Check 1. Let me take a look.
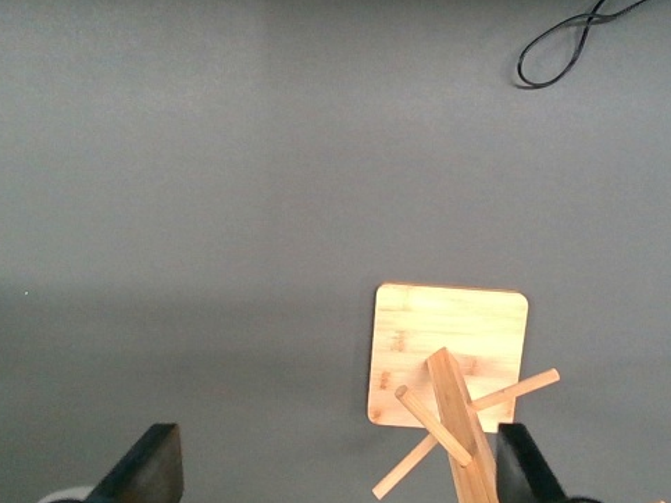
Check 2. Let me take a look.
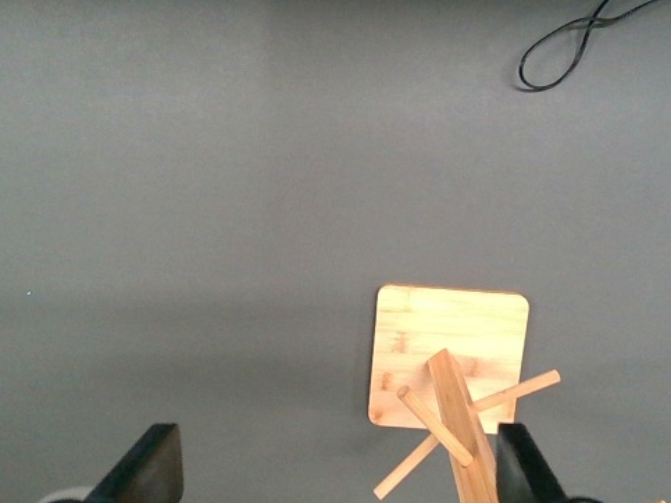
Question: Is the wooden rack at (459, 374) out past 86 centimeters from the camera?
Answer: no

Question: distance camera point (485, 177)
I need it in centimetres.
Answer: Close to 55 centimeters.

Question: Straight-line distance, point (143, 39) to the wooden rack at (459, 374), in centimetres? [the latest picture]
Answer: Estimated: 46 centimeters.

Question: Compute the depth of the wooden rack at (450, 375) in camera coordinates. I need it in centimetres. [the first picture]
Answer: About 50 centimeters.

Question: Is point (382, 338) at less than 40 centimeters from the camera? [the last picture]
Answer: no

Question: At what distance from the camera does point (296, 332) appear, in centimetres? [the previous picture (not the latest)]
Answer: Maybe 59 centimeters.

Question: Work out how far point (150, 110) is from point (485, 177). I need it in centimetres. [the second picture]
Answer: ~35 centimeters

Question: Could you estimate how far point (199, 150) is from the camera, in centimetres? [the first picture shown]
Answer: I'd say 56 centimeters.

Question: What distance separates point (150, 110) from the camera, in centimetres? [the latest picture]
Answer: 56 centimeters or so.

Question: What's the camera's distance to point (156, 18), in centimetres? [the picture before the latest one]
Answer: Maybe 54 centimeters.

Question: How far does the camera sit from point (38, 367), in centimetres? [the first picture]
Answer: Around 61 centimeters.

